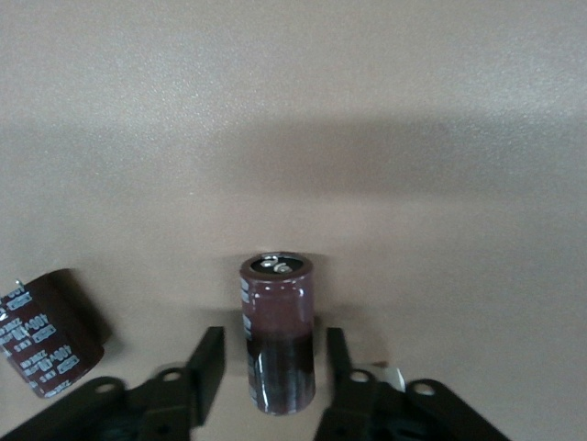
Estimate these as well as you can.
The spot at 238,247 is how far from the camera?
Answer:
Roughly 0.158 m.
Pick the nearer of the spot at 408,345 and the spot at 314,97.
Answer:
The spot at 314,97.
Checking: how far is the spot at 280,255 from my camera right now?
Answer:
Roughly 0.154 m.
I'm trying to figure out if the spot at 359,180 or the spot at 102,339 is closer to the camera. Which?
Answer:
The spot at 359,180.
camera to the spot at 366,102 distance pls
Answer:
Roughly 0.140 m.
